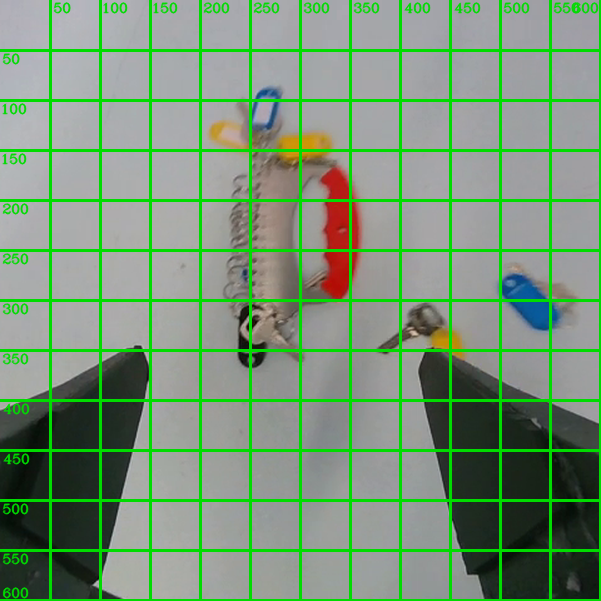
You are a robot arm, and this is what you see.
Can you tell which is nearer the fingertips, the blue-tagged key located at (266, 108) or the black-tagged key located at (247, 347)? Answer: The black-tagged key.
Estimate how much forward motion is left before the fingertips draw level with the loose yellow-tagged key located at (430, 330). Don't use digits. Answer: Thirteen centimetres.
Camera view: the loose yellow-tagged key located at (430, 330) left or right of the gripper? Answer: Right.
